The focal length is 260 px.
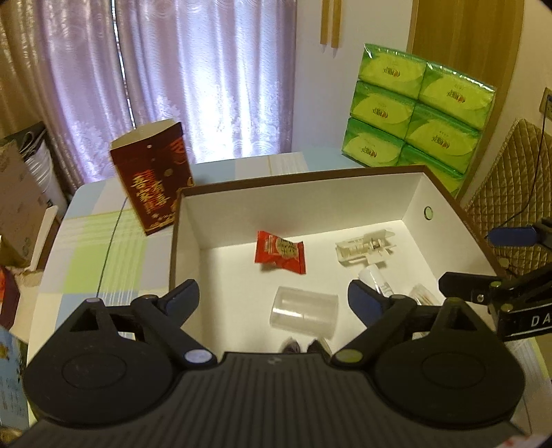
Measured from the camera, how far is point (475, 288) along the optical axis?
121 millimetres

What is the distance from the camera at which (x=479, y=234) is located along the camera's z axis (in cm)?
23.6

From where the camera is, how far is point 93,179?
1238 millimetres

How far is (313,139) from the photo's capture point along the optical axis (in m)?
1.110

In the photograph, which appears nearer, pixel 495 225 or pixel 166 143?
pixel 166 143

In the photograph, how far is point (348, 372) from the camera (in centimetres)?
5.3

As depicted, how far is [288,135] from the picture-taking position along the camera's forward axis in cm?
137.5

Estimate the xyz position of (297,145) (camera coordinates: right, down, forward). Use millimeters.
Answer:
(125, -405, 1340)

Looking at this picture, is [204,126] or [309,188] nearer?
[309,188]

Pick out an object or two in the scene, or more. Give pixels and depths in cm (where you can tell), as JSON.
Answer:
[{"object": "clear hair clip", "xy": [366, 245]}, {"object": "white tube", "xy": [374, 281]}, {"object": "dark red gift carton", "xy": [152, 183], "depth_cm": 31.7}, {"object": "red candy packet", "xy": [280, 252], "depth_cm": 32.4}]

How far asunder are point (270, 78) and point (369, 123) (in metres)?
0.865

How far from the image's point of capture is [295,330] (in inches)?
10.90

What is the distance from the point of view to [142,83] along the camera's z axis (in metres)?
0.998

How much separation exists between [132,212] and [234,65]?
3.209 feet

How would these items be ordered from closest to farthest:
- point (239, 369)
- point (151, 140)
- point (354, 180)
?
point (239, 369) < point (151, 140) < point (354, 180)

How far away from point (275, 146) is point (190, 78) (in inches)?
23.72

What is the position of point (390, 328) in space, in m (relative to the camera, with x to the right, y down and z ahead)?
(0.037, 0.034, 0.071)

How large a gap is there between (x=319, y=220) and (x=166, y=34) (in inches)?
44.99
